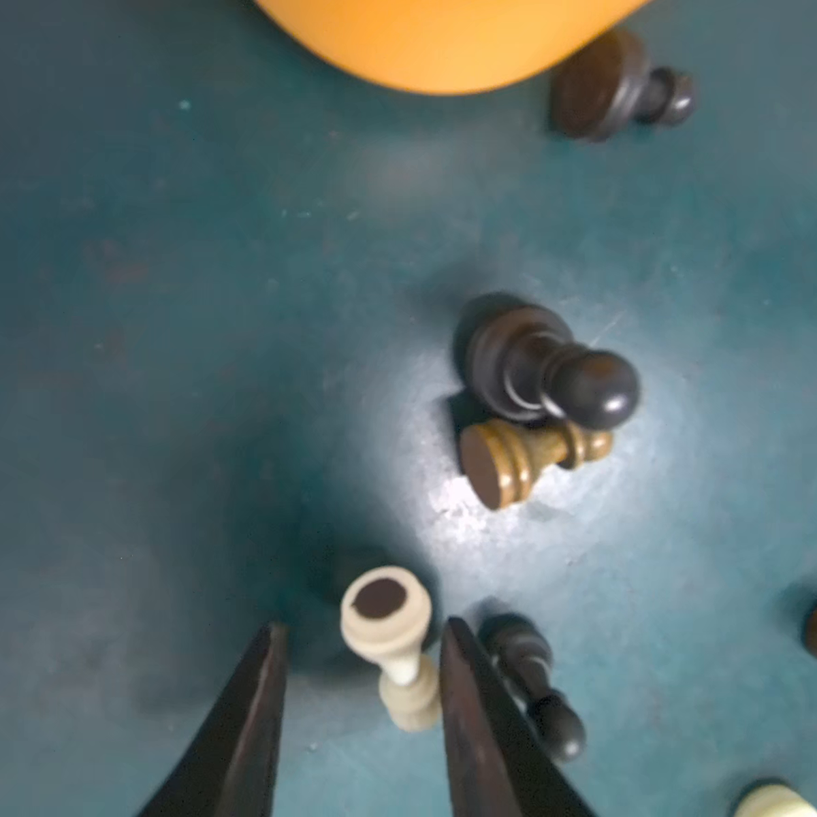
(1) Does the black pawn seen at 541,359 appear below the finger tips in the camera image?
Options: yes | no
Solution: no
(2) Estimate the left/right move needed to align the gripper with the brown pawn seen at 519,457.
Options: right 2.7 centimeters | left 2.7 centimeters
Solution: right 2.7 centimeters
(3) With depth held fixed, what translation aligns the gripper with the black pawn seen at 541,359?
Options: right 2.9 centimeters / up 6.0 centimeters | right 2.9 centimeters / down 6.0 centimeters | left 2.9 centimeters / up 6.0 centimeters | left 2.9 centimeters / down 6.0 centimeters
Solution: right 2.9 centimeters / up 6.0 centimeters
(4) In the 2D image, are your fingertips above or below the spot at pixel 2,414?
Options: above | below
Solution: below
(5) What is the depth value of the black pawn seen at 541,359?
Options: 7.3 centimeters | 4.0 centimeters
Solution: 7.3 centimeters
